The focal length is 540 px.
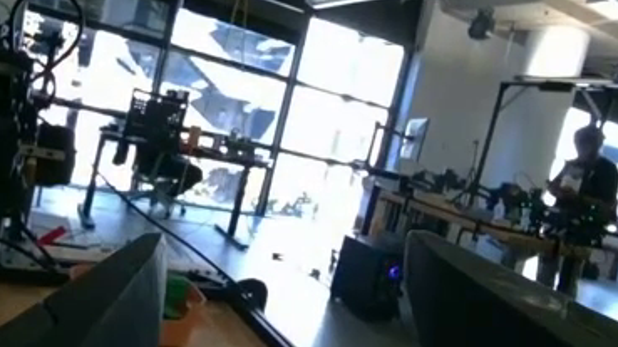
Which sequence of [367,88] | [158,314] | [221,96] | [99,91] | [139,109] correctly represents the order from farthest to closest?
[367,88]
[221,96]
[99,91]
[139,109]
[158,314]

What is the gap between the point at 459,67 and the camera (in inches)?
191.69

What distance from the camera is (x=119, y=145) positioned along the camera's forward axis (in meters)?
3.91

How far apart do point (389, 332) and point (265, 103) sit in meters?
2.35

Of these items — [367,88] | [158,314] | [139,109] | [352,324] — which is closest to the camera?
[158,314]

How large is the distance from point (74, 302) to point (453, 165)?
4.67 metres

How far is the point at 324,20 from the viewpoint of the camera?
5.04 metres

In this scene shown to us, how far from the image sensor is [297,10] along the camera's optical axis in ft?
16.26

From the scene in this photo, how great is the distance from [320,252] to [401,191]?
0.89 m

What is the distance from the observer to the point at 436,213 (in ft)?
11.78

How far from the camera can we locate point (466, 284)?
3.41 inches

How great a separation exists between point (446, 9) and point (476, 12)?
255 millimetres

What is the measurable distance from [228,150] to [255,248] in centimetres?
86.1

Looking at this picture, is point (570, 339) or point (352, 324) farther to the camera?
point (352, 324)

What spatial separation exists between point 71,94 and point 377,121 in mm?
2743

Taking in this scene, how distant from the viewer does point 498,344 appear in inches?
3.10

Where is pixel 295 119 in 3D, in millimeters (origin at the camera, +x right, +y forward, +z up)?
(-136, 5028, 493)

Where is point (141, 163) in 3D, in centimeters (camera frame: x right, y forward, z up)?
(-125.8, 398.5, 7.7)

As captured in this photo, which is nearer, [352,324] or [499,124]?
[352,324]

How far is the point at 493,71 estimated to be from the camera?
4.83 meters

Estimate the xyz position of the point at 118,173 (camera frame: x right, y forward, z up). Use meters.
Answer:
(-1.475, 4.081, 0.001)

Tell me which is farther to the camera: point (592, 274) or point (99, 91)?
point (99, 91)

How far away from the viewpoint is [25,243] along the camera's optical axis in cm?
71.9
